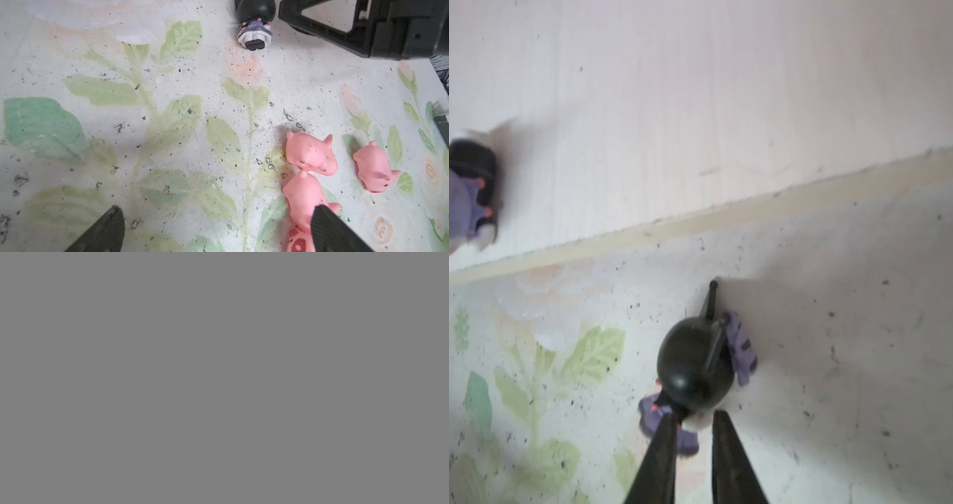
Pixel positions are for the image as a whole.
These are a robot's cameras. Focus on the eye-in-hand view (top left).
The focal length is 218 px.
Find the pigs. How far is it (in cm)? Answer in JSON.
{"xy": [310, 157], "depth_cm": 18.0}
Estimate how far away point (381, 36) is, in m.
0.138
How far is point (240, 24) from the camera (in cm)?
22.5
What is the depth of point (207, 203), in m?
0.160
